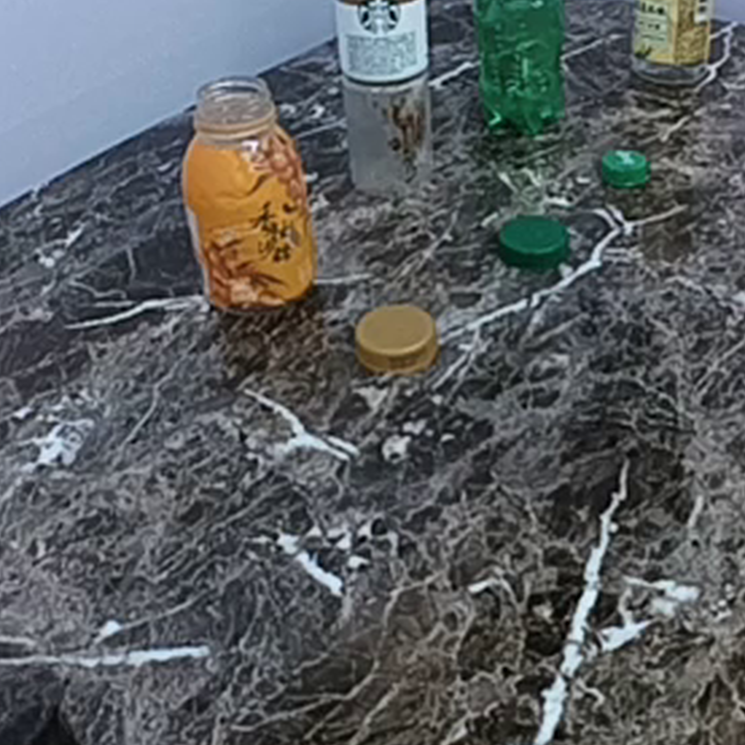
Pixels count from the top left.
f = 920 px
If the arm must stay on the far side of the orange bottle at pixel x=243, y=176 from the tan-gold cap at pixel x=399, y=334, which side of the orange bottle at pixel x=243, y=176 should it be on, right or left?
A. right B. left
B.
If the dark green cap at pixel x=531, y=243 were nudged away from the picture's centre line, which way would it travel, left or right?
A. right B. left
A.
Suppose the right side of the image were blacked out. Would the dark green cap at pixel x=531, y=243 be hidden?
A. yes B. no
A.
In this photo, which way should my eyes move to go from the orange bottle at pixel x=243, y=176 to the tan-gold cap at pixel x=399, y=334, left or right?
A. left B. right
B.
